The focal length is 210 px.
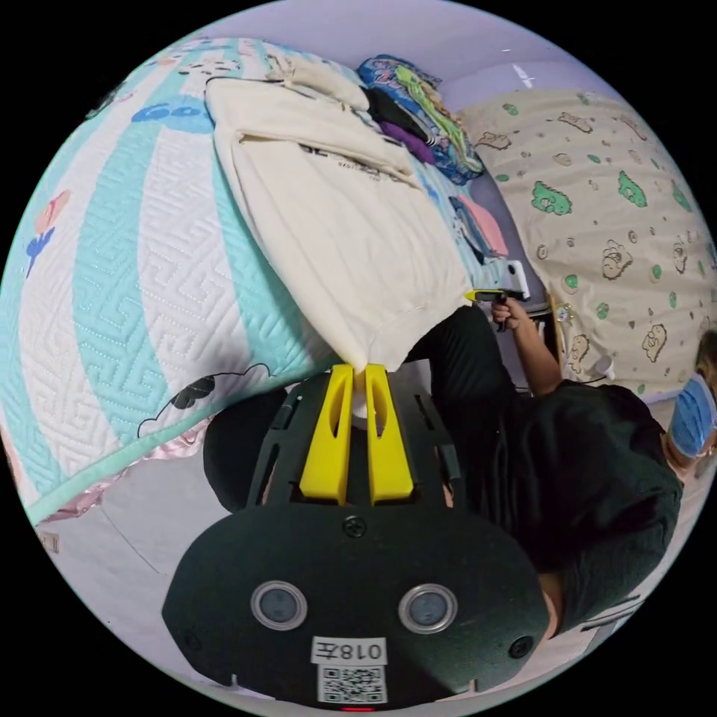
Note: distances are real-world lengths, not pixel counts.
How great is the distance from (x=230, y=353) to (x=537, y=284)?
1.851 m

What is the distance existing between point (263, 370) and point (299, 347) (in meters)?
0.062

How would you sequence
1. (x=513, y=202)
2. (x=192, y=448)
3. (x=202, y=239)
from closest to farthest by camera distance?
(x=202, y=239) → (x=192, y=448) → (x=513, y=202)

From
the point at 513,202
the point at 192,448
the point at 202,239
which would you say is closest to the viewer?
the point at 202,239

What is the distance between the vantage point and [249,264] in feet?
0.723

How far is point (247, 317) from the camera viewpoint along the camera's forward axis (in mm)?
225

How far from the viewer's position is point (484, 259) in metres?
1.005

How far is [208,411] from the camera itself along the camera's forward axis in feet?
0.703

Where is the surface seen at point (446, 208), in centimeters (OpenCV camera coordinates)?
(43.7, -81.0, 85.8)

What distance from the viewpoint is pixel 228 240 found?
19.9cm

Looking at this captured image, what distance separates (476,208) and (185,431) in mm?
1583

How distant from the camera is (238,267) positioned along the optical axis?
8.30 inches

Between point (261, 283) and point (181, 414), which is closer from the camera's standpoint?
point (181, 414)

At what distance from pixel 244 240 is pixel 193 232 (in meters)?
0.067

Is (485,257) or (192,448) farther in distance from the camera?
(485,257)

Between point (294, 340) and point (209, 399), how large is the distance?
13.8 centimetres

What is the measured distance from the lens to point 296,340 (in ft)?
0.945

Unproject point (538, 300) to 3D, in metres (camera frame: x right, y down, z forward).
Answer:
(1.343, -0.490, 1.210)

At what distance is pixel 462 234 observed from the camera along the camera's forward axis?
0.954 meters

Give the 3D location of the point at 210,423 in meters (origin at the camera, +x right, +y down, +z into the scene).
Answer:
(-0.182, 0.071, 0.210)

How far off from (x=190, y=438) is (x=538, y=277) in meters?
1.946

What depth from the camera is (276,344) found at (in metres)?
0.266

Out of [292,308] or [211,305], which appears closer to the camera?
[211,305]
